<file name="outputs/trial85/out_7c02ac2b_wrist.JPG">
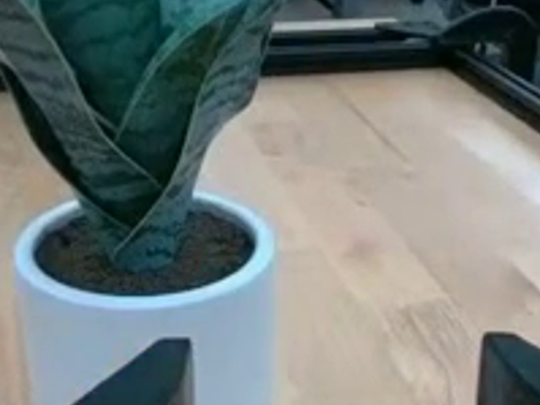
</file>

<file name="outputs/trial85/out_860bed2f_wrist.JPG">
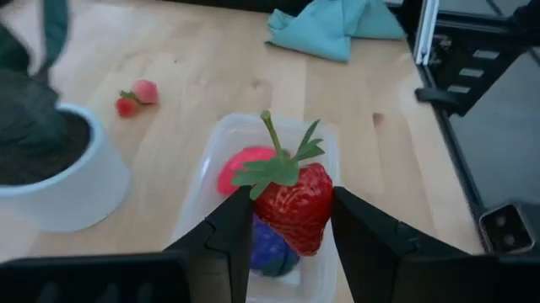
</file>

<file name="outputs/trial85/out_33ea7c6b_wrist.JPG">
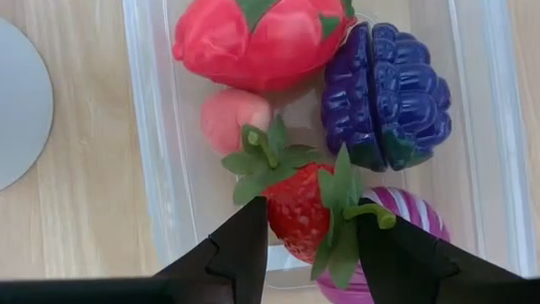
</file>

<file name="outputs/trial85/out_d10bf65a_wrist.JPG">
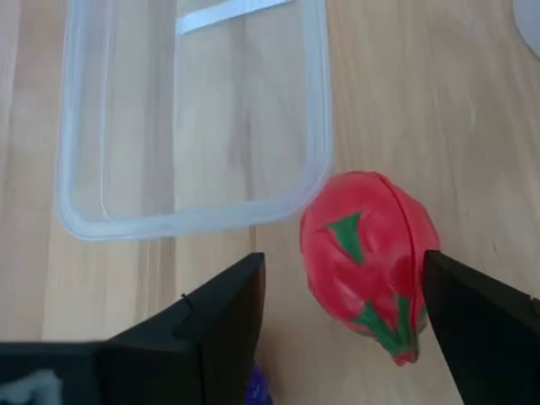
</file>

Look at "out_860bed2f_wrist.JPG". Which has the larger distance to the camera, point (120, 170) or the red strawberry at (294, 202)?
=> Point (120, 170)
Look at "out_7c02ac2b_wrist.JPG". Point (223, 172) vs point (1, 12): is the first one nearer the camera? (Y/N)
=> N
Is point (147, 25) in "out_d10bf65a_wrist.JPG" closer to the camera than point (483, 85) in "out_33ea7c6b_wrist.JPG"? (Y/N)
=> N
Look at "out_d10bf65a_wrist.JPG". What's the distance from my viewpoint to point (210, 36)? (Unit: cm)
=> 22.0 cm
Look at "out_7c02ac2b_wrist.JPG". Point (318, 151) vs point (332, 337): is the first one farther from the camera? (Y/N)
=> Y
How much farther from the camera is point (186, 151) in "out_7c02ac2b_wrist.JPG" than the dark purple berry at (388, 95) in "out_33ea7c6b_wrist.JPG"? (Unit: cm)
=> 16.4 cm
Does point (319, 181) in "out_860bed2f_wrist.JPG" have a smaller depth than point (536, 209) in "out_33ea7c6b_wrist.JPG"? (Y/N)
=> Y
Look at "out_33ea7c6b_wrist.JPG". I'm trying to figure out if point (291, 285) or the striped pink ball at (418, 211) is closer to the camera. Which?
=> The striped pink ball at (418, 211)
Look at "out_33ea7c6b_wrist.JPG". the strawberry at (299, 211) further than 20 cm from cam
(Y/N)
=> N
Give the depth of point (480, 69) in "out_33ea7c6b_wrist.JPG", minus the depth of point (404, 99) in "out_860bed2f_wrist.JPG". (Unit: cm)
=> -24.1 cm
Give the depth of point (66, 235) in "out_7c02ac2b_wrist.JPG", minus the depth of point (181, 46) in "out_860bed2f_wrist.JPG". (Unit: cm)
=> -11.5 cm
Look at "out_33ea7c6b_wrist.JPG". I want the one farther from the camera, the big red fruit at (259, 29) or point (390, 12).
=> Point (390, 12)
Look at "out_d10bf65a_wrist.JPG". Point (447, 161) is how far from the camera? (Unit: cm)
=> 15.0 cm
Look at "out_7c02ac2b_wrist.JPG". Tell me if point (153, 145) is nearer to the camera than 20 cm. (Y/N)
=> N
